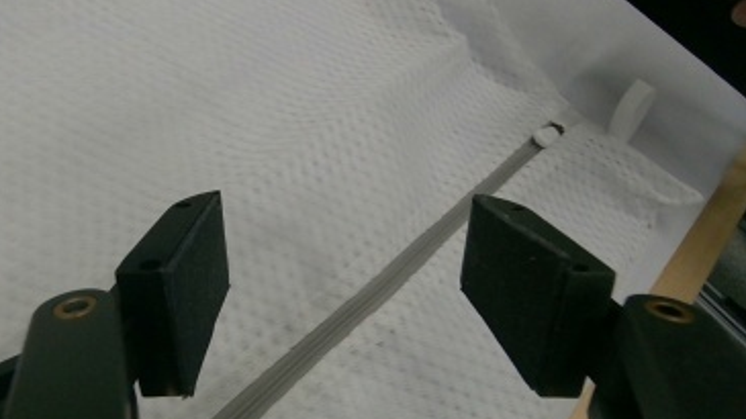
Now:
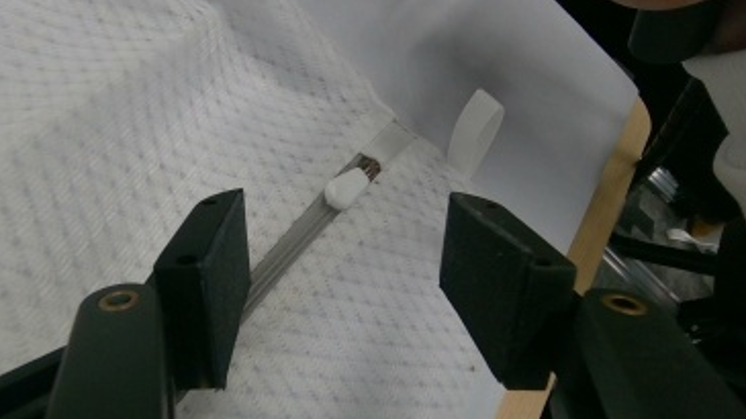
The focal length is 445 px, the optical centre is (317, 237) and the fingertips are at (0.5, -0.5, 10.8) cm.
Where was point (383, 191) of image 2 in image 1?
[568, 142]
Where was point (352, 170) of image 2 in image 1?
[549, 127]
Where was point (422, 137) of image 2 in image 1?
[588, 119]
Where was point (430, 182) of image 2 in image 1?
[599, 140]
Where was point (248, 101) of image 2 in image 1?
[479, 89]
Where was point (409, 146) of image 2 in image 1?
[581, 122]
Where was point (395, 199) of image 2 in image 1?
[576, 148]
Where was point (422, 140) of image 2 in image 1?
[588, 120]
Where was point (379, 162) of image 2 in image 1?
[563, 127]
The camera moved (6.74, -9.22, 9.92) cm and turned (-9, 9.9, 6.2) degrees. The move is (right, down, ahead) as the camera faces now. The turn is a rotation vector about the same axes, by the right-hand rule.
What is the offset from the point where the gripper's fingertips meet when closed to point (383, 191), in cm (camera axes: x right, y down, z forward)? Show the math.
Match in image 1: (568, 142)
Lens distortion: small
Corrected for the turn = (568, 142) rotated by (9, -9.9, -6.2) degrees = (470, 54)
Disparity in y = 54 - 191 = -137 px
Pixels from centre = 54 - 237 = -183 px
Depth = (focal length × move down - pixels from centre × move ahead) / disparity = (445 × (-9.22) - (-183) × 9.92) / (-137) = (-4102.9 - (-1815.36)) / (-137) = -2287.54 / (-137) = 16.7 cm
Right of the camera = (x - centre x) × depth / focal length = (383 - 317) × 16.7 / 445 = 2.5 cm
Down from the camera = (y - centre y) × depth / focal length = (191 - 237) × 16.7 / 445 = -1.7 cm
Offset = (right, down, depth) - fingertips = (2.5, -1.7, 16.7) - (0.5, -0.5, 10.8) = (2.0, -1.2, 5.9) cm
Would the fingertips close on that exact spot? no
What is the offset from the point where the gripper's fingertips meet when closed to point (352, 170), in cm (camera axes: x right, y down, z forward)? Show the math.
Match in image 1: (549, 127)
Lens distortion: small
Corrected for the turn = (549, 127) rotated by (9, -9.9, -6.2) degrees = (452, 39)
Disparity in y = 39 - 170 = -131 px
Pixels from centre = 39 - 237 = -198 px
Depth = (focal length × move down - pixels from centre × move ahead) / disparity = (445 × (-9.22) - (-198) × 9.92) / (-131) = (-4102.9 - (-1964.16)) / (-131) = -2138.74 / (-131) = 16.3 cm
Right of the camera = (x - centre x) × depth / focal length = (352 - 317) × 16.3 / 445 = 1.3 cm
Down from the camera = (y - centre y) × depth / focal length = (170 - 237) × 16.3 / 445 = -2.5 cm
Offset = (right, down, depth) - fingertips = (1.3, -2.5, 16.3) - (0.5, -0.5, 10.8) = (0.8, -2.0, 5.5) cm
Would the fingertips close on that exact spot? no
